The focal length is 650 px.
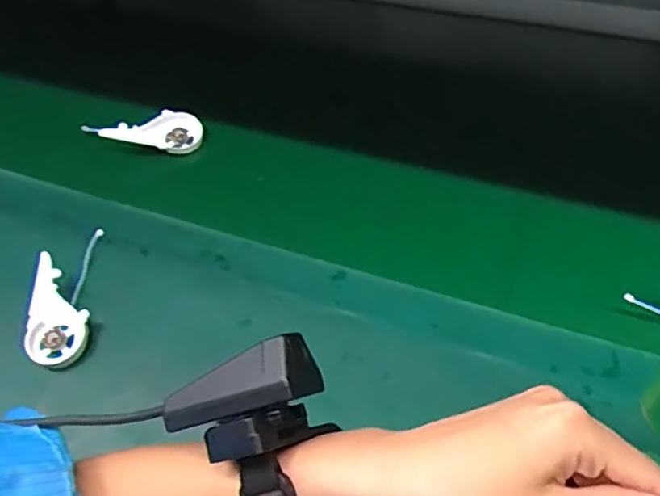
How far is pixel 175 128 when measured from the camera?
0.680m

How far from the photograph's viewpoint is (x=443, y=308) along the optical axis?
0.496 meters

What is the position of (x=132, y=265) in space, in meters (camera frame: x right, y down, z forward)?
(-0.172, 0.015, 0.564)

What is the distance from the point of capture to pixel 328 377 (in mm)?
481

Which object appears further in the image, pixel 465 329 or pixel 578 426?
pixel 465 329

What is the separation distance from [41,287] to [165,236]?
0.113 meters

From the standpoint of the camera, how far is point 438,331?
0.489 m

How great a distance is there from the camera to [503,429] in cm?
26.0

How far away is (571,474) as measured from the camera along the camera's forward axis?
10.17 inches

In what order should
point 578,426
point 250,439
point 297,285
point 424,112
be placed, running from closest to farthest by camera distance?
point 578,426
point 250,439
point 297,285
point 424,112

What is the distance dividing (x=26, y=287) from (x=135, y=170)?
189 millimetres

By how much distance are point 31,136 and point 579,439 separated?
70.0cm

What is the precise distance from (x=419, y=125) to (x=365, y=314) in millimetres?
1241

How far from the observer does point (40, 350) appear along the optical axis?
0.517m

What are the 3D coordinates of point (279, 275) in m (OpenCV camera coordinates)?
(-0.042, 0.023, 0.539)

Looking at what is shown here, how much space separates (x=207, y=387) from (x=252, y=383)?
0.087 ft

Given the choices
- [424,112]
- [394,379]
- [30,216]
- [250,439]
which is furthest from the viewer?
[424,112]

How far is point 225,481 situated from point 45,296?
0.298m

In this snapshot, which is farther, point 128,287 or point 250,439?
point 128,287

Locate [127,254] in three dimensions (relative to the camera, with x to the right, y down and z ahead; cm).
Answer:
(-18.1, 0.5, 57.9)

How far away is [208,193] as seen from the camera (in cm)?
70.6

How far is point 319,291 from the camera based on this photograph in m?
0.526
